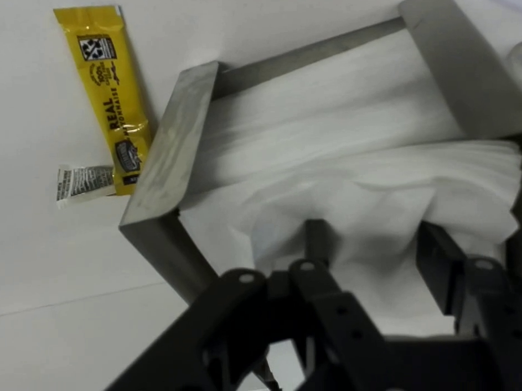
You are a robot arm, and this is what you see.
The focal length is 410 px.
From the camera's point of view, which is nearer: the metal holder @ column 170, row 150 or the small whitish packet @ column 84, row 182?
the metal holder
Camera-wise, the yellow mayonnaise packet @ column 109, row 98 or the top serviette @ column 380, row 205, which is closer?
the top serviette
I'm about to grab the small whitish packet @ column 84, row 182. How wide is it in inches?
approximately 1.3 inches
